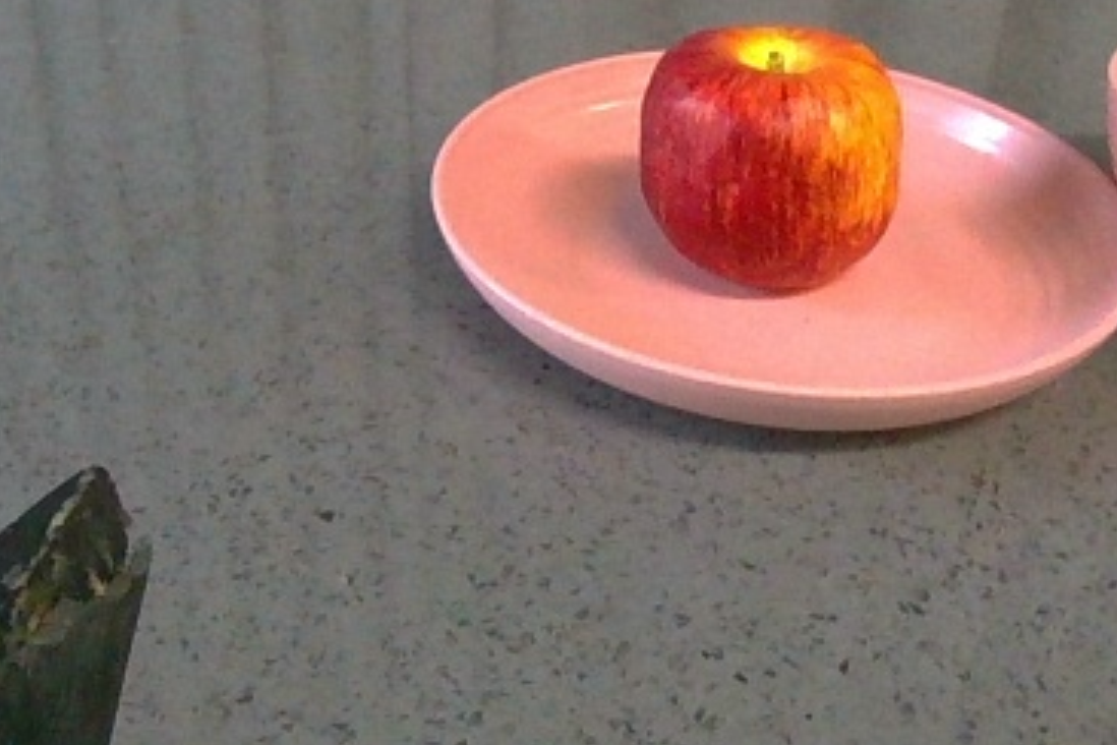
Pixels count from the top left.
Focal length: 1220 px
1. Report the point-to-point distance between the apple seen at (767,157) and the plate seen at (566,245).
Looks like 7.6 cm.
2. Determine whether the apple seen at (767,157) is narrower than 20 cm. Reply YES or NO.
YES
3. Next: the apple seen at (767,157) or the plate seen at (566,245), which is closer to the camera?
The closer one is the apple.
